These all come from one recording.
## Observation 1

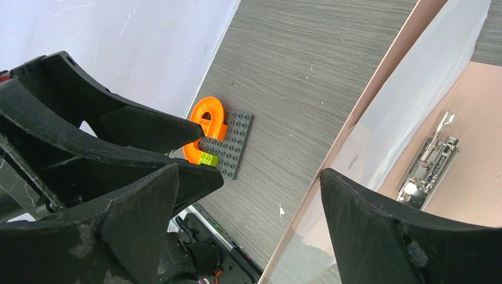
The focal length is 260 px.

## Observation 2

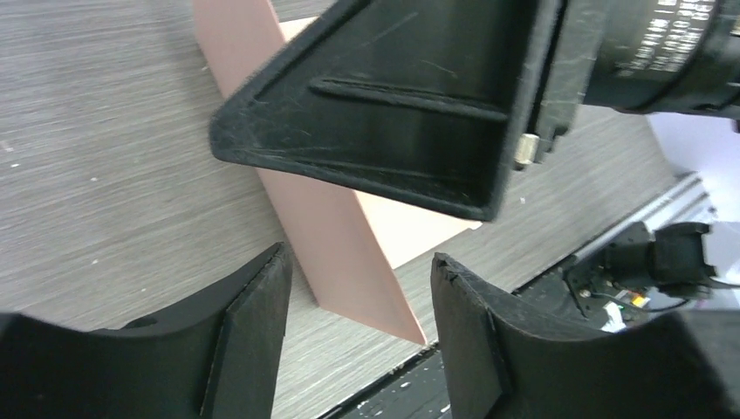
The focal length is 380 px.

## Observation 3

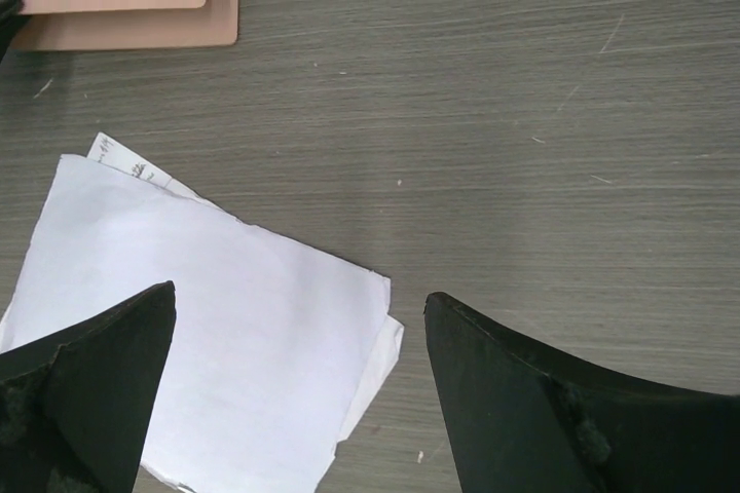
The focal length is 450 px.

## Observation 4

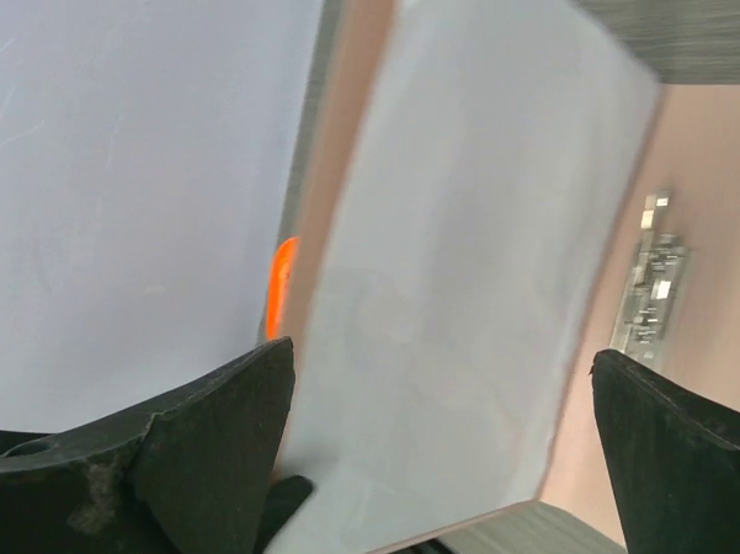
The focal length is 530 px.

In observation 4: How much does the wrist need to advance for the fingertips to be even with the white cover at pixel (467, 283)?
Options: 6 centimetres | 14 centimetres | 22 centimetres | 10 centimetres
10 centimetres
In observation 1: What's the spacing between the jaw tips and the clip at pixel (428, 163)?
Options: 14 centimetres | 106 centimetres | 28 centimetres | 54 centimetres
28 centimetres
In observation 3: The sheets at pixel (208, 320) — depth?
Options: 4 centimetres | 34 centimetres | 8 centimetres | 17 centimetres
34 centimetres
